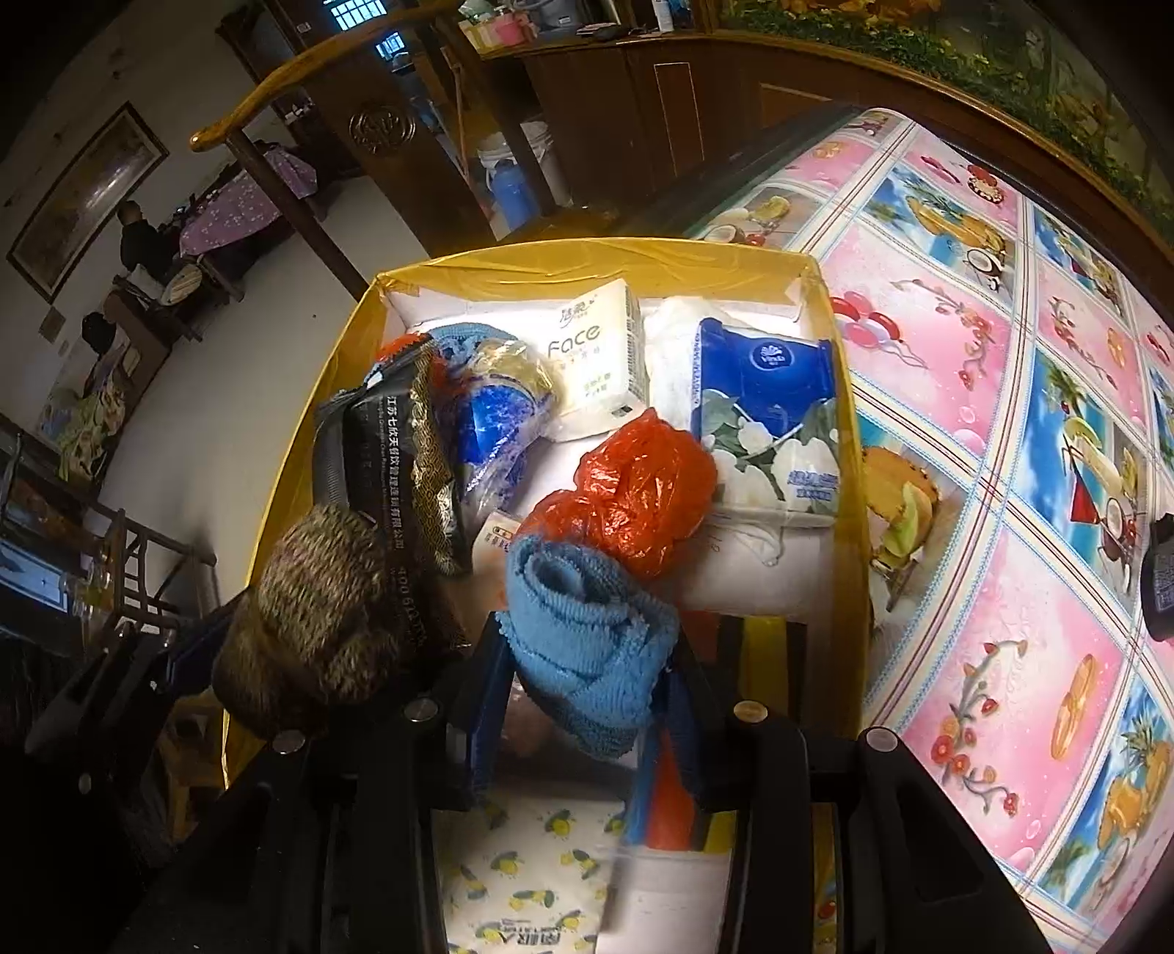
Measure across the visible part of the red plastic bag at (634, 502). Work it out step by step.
Actual span ≈ 3.8 cm
Opposite edges: (577, 465), (689, 538)
Apparent span = √((689 − 577)² + (538 − 465)²) = 134 px
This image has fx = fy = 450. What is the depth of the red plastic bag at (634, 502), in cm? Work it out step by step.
Depth = focal length × actual span / apparent span = 450 × 3.8 / 134 = 12.8 cm
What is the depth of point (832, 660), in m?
0.130
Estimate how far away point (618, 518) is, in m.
0.121
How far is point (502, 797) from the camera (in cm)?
11.5
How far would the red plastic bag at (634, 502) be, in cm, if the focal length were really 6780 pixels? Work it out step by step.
Depth = focal length × actual span / apparent span = 6780 × 3.8 / 134 = 192.3 cm
